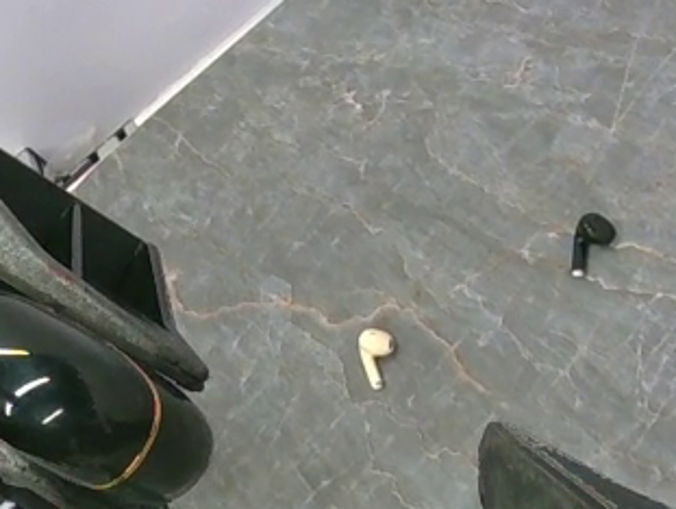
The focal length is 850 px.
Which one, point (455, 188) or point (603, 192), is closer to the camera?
point (603, 192)

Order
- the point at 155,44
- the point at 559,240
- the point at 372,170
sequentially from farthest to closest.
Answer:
1. the point at 155,44
2. the point at 372,170
3. the point at 559,240

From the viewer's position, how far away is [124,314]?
0.162 meters

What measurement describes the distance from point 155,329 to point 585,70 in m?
0.384

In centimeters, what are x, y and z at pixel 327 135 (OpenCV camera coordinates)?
(-0.8, -7.5, 55.5)

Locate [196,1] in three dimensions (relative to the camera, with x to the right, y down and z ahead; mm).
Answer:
(-116, -204, 697)

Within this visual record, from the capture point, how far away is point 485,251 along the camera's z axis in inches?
18.20

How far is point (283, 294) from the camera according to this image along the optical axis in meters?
0.507

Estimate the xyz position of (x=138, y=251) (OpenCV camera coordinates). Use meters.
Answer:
(-0.053, -0.001, 0.222)

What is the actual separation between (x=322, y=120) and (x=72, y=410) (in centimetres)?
45.0

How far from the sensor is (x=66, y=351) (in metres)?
0.134

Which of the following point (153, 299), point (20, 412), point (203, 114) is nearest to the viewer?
point (20, 412)

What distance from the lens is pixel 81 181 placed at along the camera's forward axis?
0.652 metres

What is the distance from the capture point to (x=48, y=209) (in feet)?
0.693

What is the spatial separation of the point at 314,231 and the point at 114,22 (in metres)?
0.280

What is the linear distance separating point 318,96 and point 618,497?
1.608 feet

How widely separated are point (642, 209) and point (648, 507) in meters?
0.351

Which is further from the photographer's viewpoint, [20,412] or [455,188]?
[455,188]

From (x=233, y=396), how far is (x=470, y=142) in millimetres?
199

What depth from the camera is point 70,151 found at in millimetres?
718

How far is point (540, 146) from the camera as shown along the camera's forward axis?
479mm

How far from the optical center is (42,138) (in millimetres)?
709

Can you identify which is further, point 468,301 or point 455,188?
point 455,188
